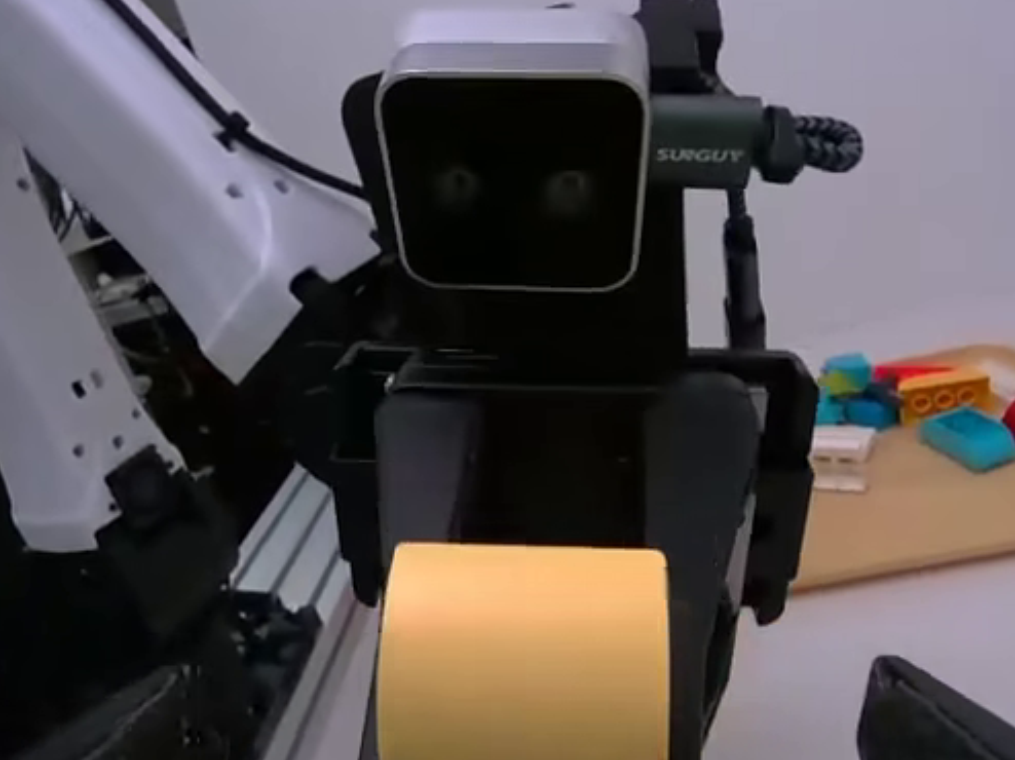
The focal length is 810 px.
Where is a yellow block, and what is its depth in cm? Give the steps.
Position in the image: (522, 664)
Edge pixels: (379, 719), (668, 719)
Size in the image = 668 - 379 = 289 px
Physical size ≈ 3.1 cm
Distance from the camera = focal length * physical size / size in the image = 810 * 3.1 / 289 = 8.7 cm
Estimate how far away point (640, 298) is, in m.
0.156
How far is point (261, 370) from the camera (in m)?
0.263
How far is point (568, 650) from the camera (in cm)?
8.7
